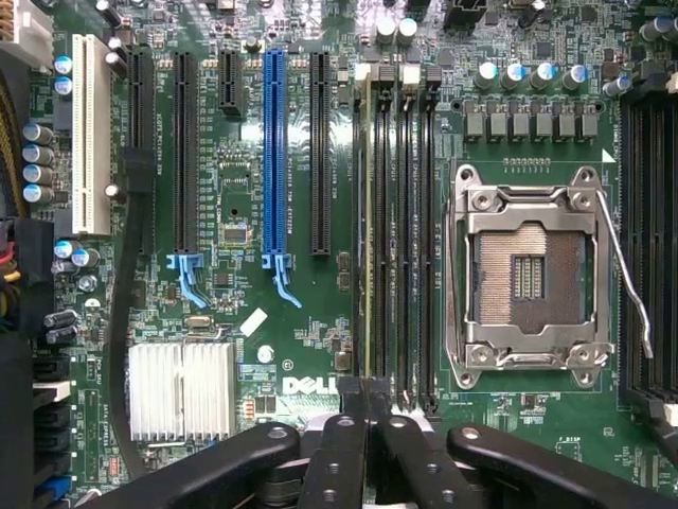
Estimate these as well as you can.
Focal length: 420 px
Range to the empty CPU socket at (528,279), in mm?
approximately 192 mm

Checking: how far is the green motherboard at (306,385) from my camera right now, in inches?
approximately 7.6 in

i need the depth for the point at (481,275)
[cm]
approximately 19.1 cm

